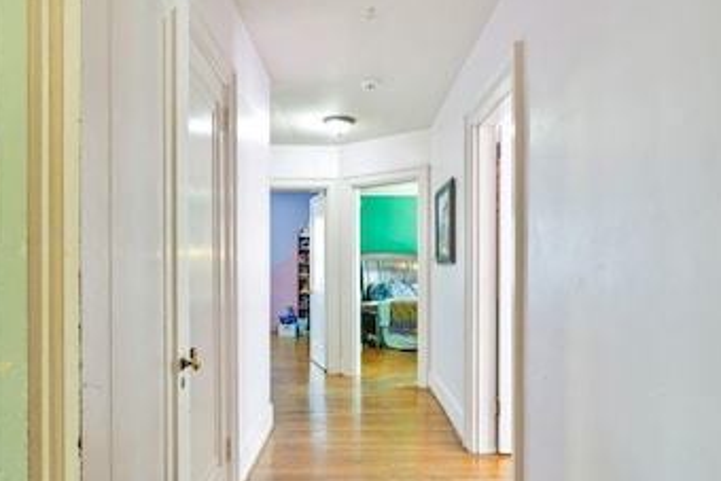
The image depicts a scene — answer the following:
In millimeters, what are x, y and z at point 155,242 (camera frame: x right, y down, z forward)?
(-578, 11, 1545)

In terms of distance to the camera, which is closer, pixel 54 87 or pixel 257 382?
pixel 54 87

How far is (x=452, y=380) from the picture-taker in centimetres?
418

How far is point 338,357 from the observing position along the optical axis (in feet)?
19.0

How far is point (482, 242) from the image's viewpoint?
3592 mm

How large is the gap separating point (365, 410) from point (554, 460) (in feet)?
8.39

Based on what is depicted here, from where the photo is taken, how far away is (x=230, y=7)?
9.25 feet

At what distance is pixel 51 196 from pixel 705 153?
1360 millimetres

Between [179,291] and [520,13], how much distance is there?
75.8 inches

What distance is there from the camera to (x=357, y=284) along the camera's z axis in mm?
5747

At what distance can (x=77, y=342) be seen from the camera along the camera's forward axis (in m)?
1.09

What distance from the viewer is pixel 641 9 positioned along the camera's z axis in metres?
1.47

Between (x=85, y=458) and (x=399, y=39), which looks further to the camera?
(x=399, y=39)

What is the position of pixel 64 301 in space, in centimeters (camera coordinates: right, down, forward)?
(-59, 13, 109)

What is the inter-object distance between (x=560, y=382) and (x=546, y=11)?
56.3 inches

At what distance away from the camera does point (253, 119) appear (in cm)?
340

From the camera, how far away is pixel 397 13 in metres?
3.00

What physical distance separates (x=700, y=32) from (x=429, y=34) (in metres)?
2.22

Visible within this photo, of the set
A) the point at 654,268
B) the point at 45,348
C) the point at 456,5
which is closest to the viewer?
the point at 45,348

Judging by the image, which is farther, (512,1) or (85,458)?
(512,1)

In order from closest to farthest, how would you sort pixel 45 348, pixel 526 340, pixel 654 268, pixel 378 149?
1. pixel 45 348
2. pixel 654 268
3. pixel 526 340
4. pixel 378 149

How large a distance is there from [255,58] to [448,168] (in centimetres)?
175

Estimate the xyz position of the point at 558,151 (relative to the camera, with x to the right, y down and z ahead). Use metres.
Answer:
(0.73, -0.32, 2.05)
